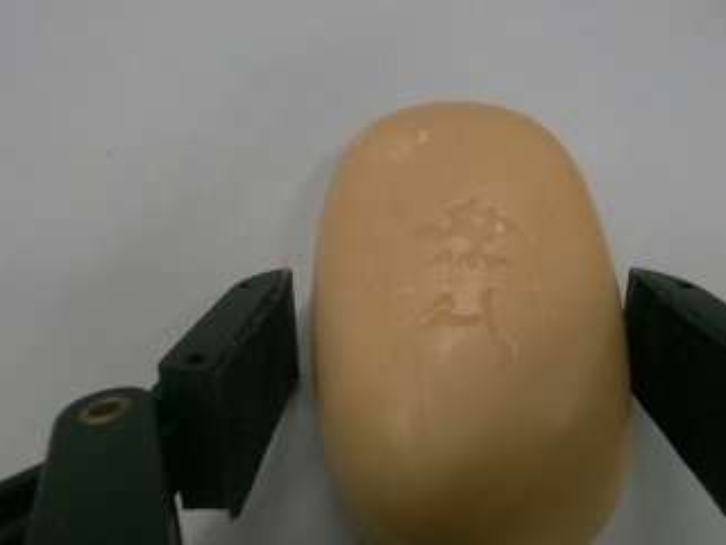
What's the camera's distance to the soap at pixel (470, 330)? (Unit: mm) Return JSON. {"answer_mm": 81}
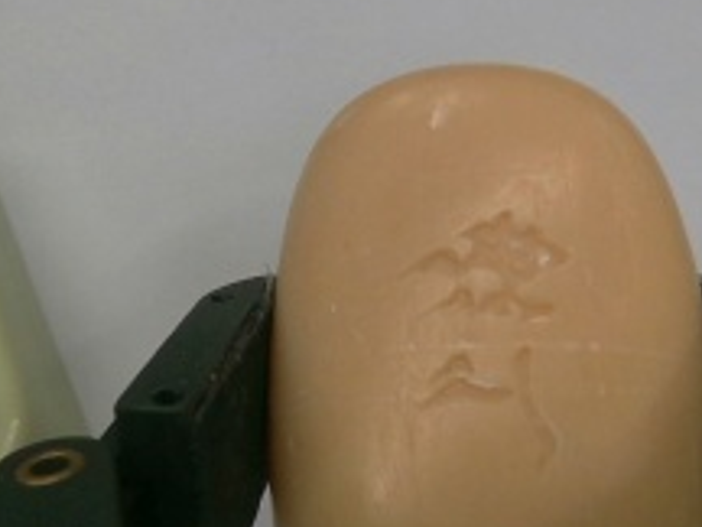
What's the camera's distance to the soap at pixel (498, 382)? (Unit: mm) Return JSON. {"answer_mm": 74}
